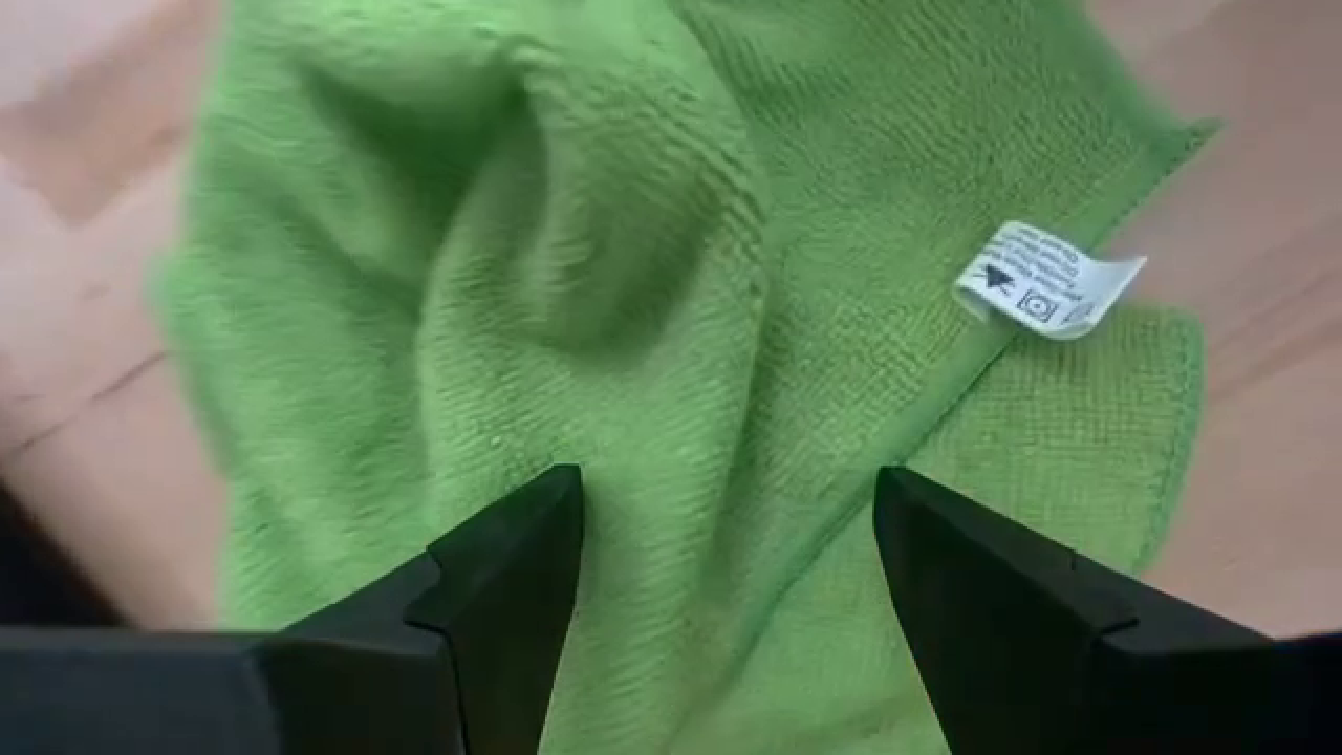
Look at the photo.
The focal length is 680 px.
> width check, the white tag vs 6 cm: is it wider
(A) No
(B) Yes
(A) No
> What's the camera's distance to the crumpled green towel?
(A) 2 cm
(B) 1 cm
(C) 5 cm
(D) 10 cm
(D) 10 cm
